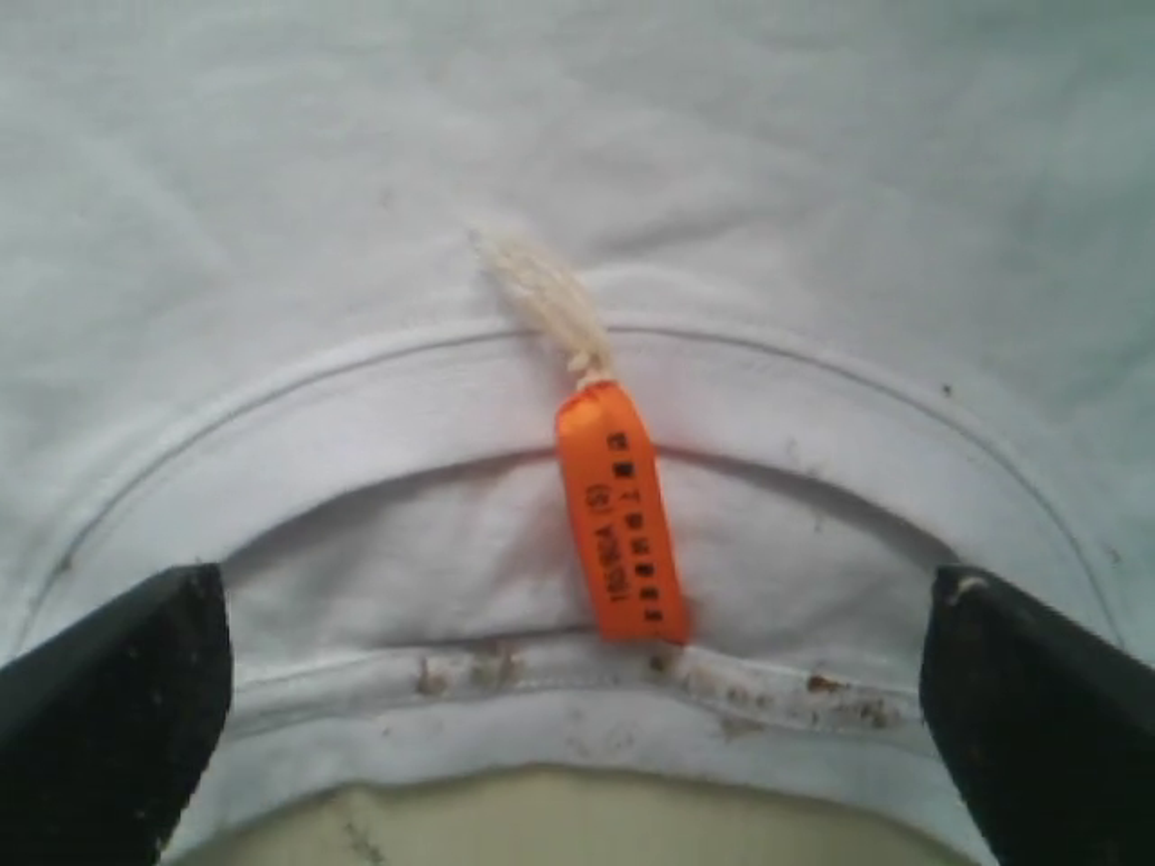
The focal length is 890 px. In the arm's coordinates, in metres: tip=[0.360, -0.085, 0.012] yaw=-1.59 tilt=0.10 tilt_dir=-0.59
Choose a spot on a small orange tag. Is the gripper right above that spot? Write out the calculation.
Small orange tag: pixel (619, 524)
Going straight down, the gripper lands at: (580, 578)
Offset right in the image: about 0.005 m
Offset up in the image: about 0.010 m
Image right, in the arm's axes = (cos(yaw), sin(yaw)) = (cos(-1.59), sin(-1.59)) = (-0.019, -1.000)
Image up, in the arm's axes = (-sin(yaw), cos(yaw)) = (1.000, -0.019)
Move = offset right * image right + offset up * image up = 0.005 * (-0.019, -1.000) + 0.010 * (1.000, -0.019) = (0.010, -0.005) m
New position = tip + move = (0.360, -0.085) + (0.010, -0.005) = (0.370, -0.090) m
Distance to move = sqrt(0.010^2 + (-0.005)^2) = 0.011 m
Lined up (within 0.02 m)? 0.011 < 0.02, so yes
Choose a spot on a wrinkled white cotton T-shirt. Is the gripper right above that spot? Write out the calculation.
Wrinkled white cotton T-shirt: pixel (852, 224)
Going straight down, the gripper lands at: (580, 578)
Offset right in the image: about 0.042 m
Offset up in the image: about 0.051 m
Image right, in the arm's axes = (cos(yaw), sin(yaw)) = (cos(-1.59), sin(-1.59)) = (-0.019, -1.000)
Image up, in the arm's axes = (-sin(yaw), cos(yaw)) = (1.000, -0.019)
Move = offset right * image right + offset up * image up = 0.042 * (-0.019, -1.000) + 0.051 * (1.000, -0.019) = (0.050, -0.043) m
New position = tip + move = (0.360, -0.085) + (0.050, -0.043) = (0.410, -0.128) m
Distance to move = sqrt(0.050^2 + (-0.043)^2) = 0.066 m
Lined up (within 0.02 m)? 0.066 >= 0.02, so no
